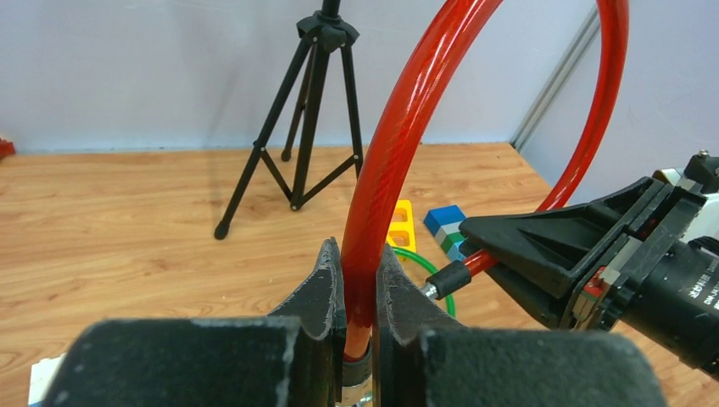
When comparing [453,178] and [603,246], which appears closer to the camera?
[603,246]

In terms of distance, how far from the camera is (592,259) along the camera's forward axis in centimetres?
19.6

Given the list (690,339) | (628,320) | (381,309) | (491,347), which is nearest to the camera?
(491,347)

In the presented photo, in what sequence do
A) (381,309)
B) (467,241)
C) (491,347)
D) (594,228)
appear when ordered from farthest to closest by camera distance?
(467,241), (594,228), (381,309), (491,347)

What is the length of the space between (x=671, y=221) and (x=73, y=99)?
72.0 cm

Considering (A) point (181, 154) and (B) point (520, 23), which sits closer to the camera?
(A) point (181, 154)

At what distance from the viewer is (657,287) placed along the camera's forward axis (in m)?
0.19

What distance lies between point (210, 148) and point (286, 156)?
13.8cm

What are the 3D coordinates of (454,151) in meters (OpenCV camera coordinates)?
(0.208, -0.132, 0.868)

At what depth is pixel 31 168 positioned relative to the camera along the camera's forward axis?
1.763 feet

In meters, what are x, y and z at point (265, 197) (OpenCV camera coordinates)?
(-0.168, -0.017, 0.614)

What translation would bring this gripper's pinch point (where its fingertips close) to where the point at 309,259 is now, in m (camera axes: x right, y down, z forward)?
(-0.082, 0.060, 0.397)

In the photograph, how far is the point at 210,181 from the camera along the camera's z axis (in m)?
0.61

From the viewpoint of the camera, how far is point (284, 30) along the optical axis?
1.912ft

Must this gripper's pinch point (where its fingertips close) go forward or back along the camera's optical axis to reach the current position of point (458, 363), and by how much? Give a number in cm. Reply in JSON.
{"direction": "back", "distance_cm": 11.3}

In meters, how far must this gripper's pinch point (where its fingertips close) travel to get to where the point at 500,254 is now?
0.12

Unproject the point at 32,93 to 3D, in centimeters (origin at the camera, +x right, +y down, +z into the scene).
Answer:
(-48.1, -16.4, 52.3)

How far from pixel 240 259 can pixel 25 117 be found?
39.0 centimetres

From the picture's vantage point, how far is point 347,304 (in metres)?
0.11

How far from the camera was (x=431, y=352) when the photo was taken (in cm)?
4.0

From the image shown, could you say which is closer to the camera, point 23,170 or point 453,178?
point 23,170

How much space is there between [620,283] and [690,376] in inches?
23.21

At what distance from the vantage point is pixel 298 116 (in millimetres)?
571

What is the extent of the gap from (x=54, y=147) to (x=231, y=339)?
29.33 inches

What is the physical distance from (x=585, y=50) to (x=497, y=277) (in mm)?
808

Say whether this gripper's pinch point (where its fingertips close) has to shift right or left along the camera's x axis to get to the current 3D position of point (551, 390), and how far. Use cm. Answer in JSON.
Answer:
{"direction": "right", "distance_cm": 1.8}

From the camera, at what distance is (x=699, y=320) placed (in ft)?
0.58
